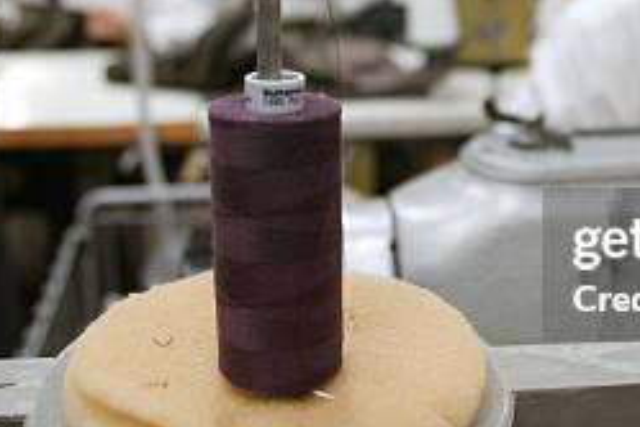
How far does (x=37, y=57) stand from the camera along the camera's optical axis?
2.56m

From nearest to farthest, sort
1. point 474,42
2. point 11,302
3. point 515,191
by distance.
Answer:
point 515,191 → point 11,302 → point 474,42

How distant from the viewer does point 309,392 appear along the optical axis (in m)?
0.35

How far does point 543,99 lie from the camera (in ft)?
3.83

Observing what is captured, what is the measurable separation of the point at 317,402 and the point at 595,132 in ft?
1.30

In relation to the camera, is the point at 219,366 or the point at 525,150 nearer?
the point at 219,366

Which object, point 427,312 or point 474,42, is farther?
point 474,42

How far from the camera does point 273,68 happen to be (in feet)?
1.04

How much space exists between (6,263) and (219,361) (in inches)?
34.8

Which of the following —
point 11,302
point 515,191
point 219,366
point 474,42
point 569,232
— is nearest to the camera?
point 219,366

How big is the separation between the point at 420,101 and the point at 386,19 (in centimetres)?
36

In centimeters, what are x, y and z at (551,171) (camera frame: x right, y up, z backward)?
(15, 3, -59)

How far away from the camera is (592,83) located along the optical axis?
1189 millimetres

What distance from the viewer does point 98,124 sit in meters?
2.02

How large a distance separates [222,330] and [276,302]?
3 cm

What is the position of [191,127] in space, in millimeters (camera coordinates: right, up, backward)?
(-258, 178, -1946)

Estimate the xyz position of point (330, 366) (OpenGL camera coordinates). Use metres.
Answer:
(0.00, -0.05, -0.35)

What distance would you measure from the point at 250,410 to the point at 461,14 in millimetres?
1458

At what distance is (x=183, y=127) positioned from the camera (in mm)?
1971

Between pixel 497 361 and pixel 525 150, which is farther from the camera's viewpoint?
pixel 525 150

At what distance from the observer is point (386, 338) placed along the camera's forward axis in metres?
0.39

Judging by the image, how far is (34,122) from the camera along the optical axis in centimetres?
203

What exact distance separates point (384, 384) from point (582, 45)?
95cm
